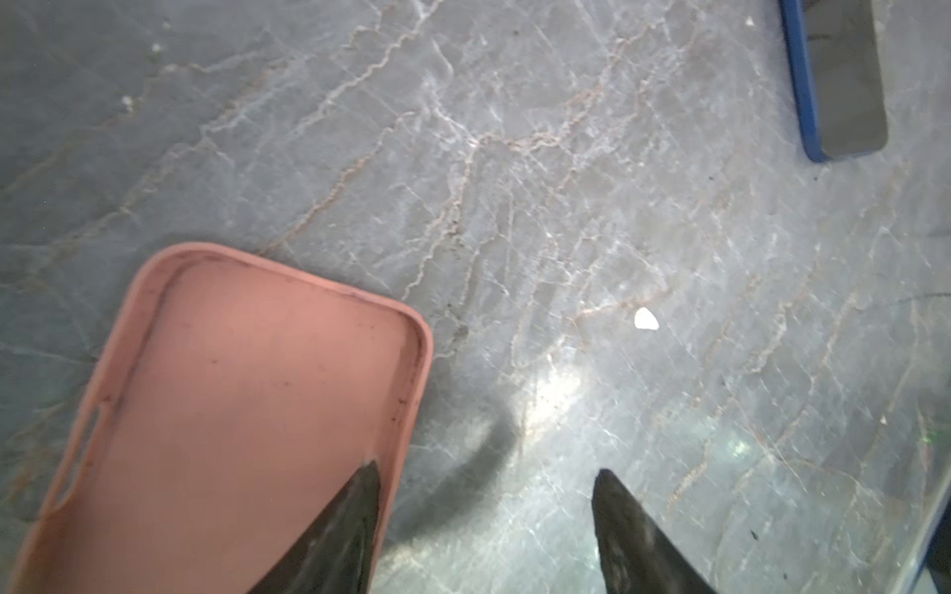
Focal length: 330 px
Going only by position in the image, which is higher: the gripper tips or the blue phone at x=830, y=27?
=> the blue phone at x=830, y=27
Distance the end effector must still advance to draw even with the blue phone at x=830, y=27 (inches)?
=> 6.6 inches
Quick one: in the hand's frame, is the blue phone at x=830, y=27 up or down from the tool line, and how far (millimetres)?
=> up 129 millimetres
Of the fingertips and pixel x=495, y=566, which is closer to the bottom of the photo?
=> pixel x=495, y=566
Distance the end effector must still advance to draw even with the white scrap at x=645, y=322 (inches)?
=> 2.4 inches
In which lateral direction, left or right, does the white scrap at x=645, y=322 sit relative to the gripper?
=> right
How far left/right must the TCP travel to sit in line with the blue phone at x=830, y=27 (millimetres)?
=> right 197 millimetres
